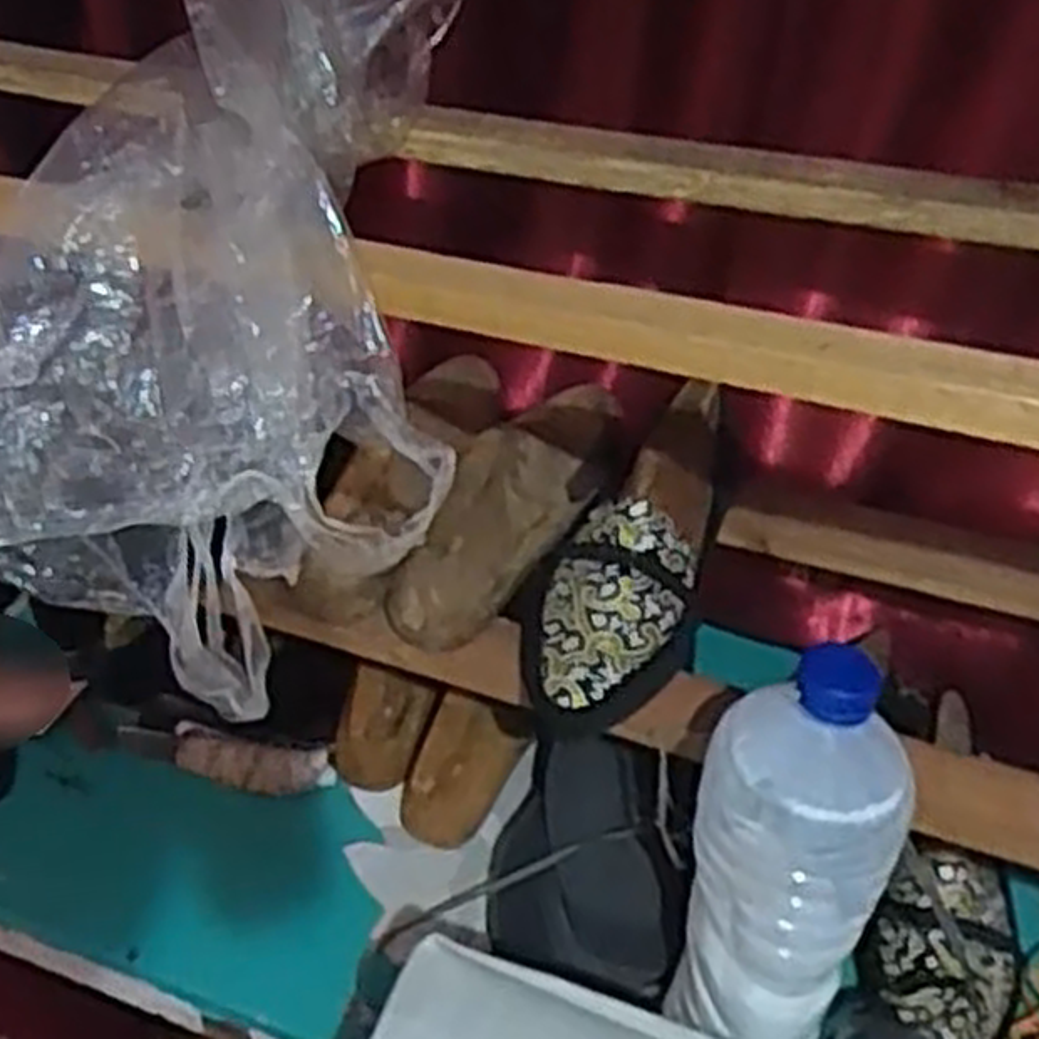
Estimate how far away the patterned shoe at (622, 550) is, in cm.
69.3
